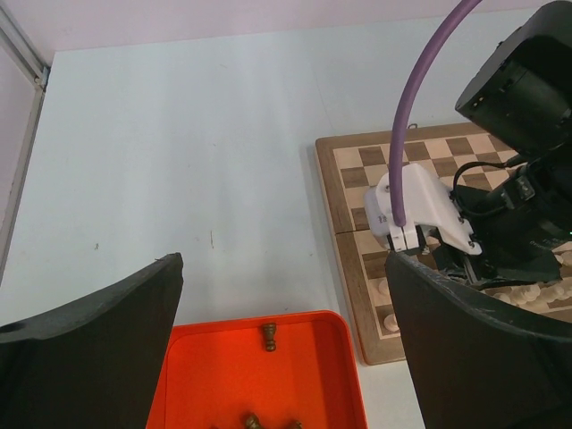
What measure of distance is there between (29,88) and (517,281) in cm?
70.4

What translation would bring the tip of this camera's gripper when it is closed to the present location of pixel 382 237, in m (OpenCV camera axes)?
(0.065, -0.004, 0.084)

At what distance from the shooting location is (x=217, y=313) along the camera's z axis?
386 mm

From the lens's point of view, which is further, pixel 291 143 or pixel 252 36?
pixel 252 36

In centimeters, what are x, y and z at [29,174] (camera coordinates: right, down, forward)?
(-35.0, -5.7, 46.6)

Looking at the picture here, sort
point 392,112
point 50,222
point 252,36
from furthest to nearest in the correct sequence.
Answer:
point 252,36 > point 392,112 > point 50,222

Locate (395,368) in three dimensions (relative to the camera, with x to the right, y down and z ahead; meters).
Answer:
(0.111, 0.158, 0.362)

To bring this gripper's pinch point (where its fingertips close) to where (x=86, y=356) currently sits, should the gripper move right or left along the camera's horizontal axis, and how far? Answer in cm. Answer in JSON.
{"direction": "left", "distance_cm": 4.5}

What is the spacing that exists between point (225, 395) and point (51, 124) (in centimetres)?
45.1

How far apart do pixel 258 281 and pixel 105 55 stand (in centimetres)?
46.5

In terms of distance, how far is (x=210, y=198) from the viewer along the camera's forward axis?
1.484 feet

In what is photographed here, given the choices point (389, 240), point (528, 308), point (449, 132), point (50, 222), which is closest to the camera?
point (389, 240)

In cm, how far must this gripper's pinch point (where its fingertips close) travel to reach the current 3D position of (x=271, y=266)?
26.6

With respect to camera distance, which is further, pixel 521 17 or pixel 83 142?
pixel 521 17

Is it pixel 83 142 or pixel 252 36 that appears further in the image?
pixel 252 36

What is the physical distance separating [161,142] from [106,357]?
449 mm

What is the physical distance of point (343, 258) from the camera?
0.39 m

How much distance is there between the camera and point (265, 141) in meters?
0.50

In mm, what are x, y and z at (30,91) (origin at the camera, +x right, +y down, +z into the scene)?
(-412, -200, 551)

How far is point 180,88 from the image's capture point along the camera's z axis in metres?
0.54

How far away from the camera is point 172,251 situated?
1.372 ft

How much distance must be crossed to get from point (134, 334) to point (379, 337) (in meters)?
0.30

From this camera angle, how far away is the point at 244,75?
21.87 inches

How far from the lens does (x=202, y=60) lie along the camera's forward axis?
57.0cm

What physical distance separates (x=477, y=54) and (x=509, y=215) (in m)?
0.47

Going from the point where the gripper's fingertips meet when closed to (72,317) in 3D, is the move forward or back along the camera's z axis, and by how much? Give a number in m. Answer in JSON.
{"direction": "back", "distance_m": 0.065}

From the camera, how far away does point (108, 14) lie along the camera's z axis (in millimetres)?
536
